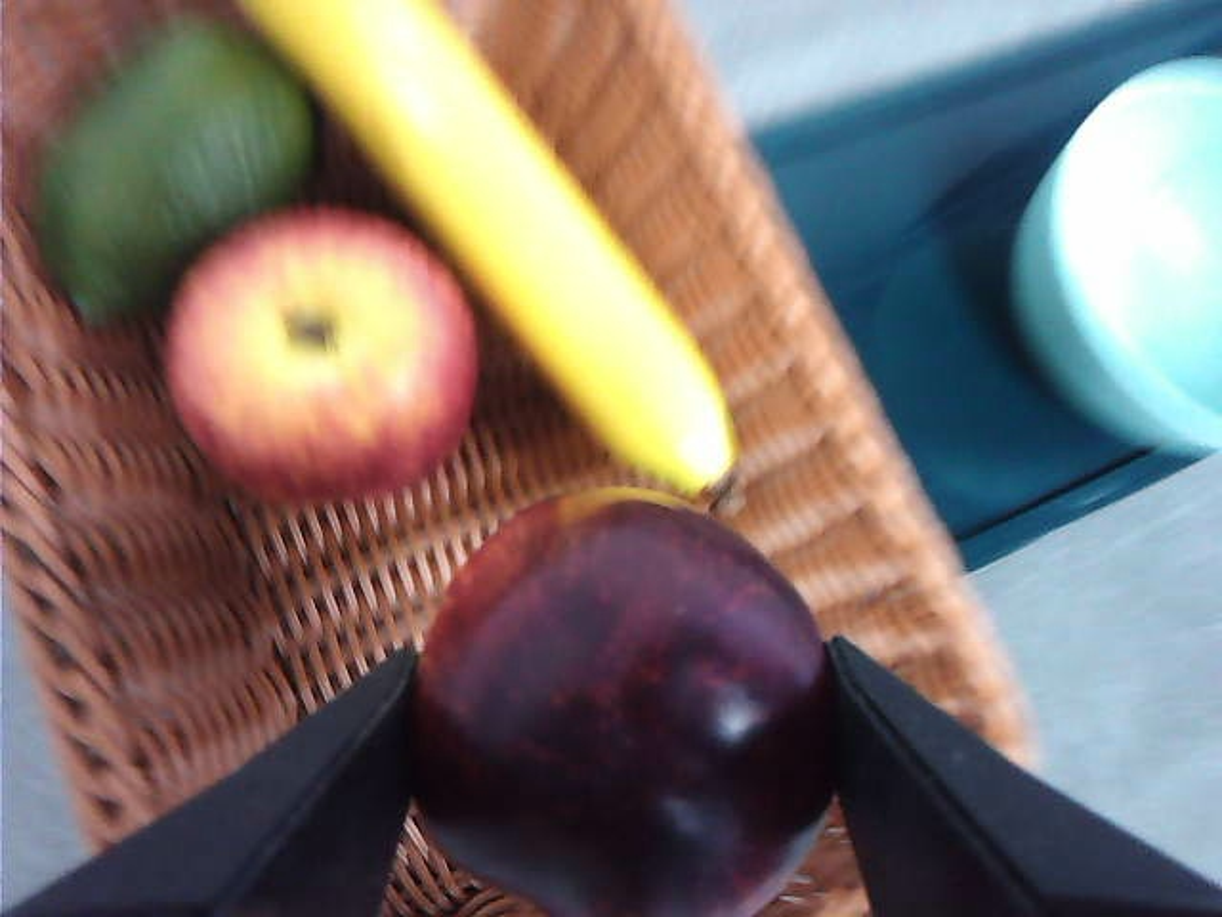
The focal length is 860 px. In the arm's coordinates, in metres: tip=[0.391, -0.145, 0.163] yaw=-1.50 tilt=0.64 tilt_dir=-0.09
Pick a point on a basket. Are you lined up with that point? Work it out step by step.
Basket: at (197, 616)
Where the gripper would land if lowered vertically: (632, 667)
Offset right in the image: about -0.095 m
Offset up in the image: about 0.017 m
Image right, in the arm's axes = (cos(yaw), sin(yaw)) = (cos(-1.50), sin(-1.50)) = (0.071, -0.997)
Image up, in the arm's axes = (-sin(yaw), cos(yaw)) = (0.997, 0.071)
Move = offset right * image right + offset up * image up = -0.095 * (0.071, -0.997) + 0.017 * (0.997, 0.071) = (0.010, 0.096) m
Target = tip + move = (0.391, -0.145) + (0.010, 0.096) = (0.401, -0.049) m
Length of the move = sqrt(0.010^2 + 0.096^2) = 0.097 m
Lined up (within 0.02 m)? 0.097 >= 0.02, so no
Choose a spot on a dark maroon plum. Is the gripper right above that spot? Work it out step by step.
Dark maroon plum: at (621, 705)
Where the gripper would land if lowered vertically: (632, 667)
Offset right in the image: about -0.005 m
Offset up in the image: about -0.005 m
Image right, in the arm's axes = (cos(yaw), sin(yaw)) = (cos(-1.50), sin(-1.50)) = (0.071, -0.997)
Image up, in the arm's axes = (-sin(yaw), cos(yaw)) = (0.997, 0.071)
Move = offset right * image right + offset up * image up = -0.005 * (0.071, -0.997) + (-0.005) * (0.997, 0.071) = (-0.005, 0.005) m
Target = tip + move = (0.391, -0.145) + (-0.005, 0.005) = (0.386, -0.140) m
Length of the move = sqrt((-0.005)^2 + 0.005^2) = 0.007 m
Lined up (within 0.02 m)? 0.007 < 0.02, so yes
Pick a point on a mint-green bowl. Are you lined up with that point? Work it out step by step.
Mint-green bowl: at (1117, 249)
Where the gripper would land if lowered vertically: (632, 667)
Offset right in the image: about 0.188 m
Offset up in the image: about 0.149 m
Image right, in the arm's axes = (cos(yaw), sin(yaw)) = (cos(-1.50), sin(-1.50)) = (0.071, -0.997)
Image up, in the arm's axes = (-sin(yaw), cos(yaw)) = (0.997, 0.071)
Move = offset right * image right + offset up * image up = 0.188 * (0.071, -0.997) + 0.149 * (0.997, 0.071) = (0.162, -0.177) m
Target = tip + move = (0.391, -0.145) + (0.162, -0.177) = (0.553, -0.322) m
Length of the move = sqrt(0.162^2 + (-0.177)^2) = 0.240 m
Lined up (within 0.02 m)? 0.240 >= 0.02, so no
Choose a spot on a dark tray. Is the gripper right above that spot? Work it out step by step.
Dark tray: at (905, 186)
Where the gripper would land if lowered vertically: (632, 667)
Offset right in the image: about 0.112 m
Offset up in the image: about 0.167 m
Image right, in the arm's axes = (cos(yaw), sin(yaw)) = (cos(-1.50), sin(-1.50)) = (0.071, -0.997)
Image up, in the arm's axes = (-sin(yaw), cos(yaw)) = (0.997, 0.071)
Move = offset right * image right + offset up * image up = 0.112 * (0.071, -0.997) + 0.167 * (0.997, 0.071) = (0.174, -0.100) m
Target = tip + move = (0.391, -0.145) + (0.174, -0.100) = (0.565, -0.245) m
Length of the move = sqrt(0.174^2 + (-0.100)^2) = 0.201 m
Lined up (within 0.02 m)? 0.201 >= 0.02, so no
